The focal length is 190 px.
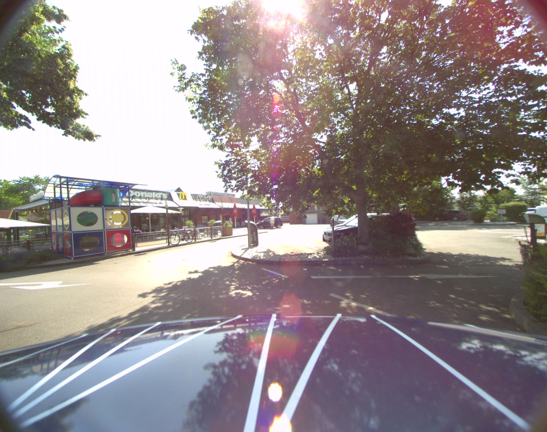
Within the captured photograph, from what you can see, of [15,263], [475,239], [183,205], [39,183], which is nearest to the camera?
[15,263]

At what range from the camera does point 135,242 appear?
1097 centimetres

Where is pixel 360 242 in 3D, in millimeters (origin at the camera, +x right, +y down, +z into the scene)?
(3408, 955, 7639)

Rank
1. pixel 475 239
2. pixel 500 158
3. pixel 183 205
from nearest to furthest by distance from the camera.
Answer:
pixel 500 158
pixel 475 239
pixel 183 205

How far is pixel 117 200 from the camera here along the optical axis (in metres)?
10.9

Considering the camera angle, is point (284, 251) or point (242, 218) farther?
point (242, 218)

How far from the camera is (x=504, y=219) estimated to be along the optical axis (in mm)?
19871

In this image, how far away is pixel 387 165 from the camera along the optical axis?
7966 millimetres

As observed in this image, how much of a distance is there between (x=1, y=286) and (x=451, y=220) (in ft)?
135

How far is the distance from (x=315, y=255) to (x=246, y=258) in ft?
10.2

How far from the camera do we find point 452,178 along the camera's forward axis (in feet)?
16.4

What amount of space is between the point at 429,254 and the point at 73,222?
54.6ft

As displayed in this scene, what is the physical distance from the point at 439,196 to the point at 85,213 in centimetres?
1501

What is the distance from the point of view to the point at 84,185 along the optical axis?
938 cm

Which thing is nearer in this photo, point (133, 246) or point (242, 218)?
point (133, 246)

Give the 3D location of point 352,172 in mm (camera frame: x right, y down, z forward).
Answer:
(3040, -1753, 7446)

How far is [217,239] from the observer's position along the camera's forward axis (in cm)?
1580

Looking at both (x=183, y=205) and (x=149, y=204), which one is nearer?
(x=149, y=204)

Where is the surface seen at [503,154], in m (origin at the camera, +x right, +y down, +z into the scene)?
(4.92, -1.37, 4.12)

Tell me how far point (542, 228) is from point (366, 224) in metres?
9.65

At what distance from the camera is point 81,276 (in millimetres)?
6870

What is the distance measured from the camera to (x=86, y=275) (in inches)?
277

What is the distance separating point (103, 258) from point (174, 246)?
11.5 feet
